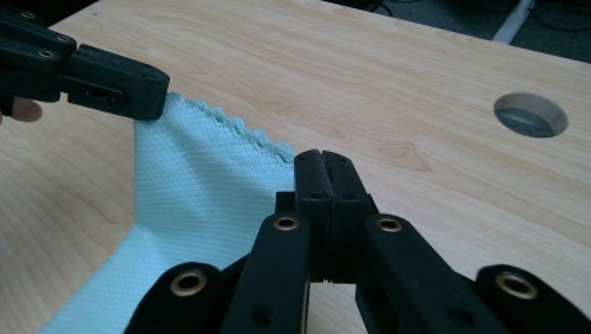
<question>Tell me which of the surface at (331, 61) and the surface at (579, 155) is more distant from the lens. Tell me briefly.</question>
<answer>I'd go with the surface at (331, 61).</answer>
<question>Could you estimate how far the surface at (46, 164) is from the camera? Roughly is fine. Tell me briefly.</question>
<answer>Maybe 26 cm.</answer>
<question>Tell me how far into the scene the surface at (49, 38) sits, measured from the camera. Roughly is fine. Tell me briefly.</question>
<answer>It's roughly 13 cm from the lens.</answer>
<question>Work out how far the surface at (573, 98) is from the camera's viewpoint. Roughly is fine. Tell me briefly.</question>
<answer>That's 24 cm.</answer>
<question>Judging from the image, how far is the surface at (331, 61) from the surface at (239, 36)? Roughly is fine. Tell me briefly.</question>
<answer>I get 12 cm.</answer>
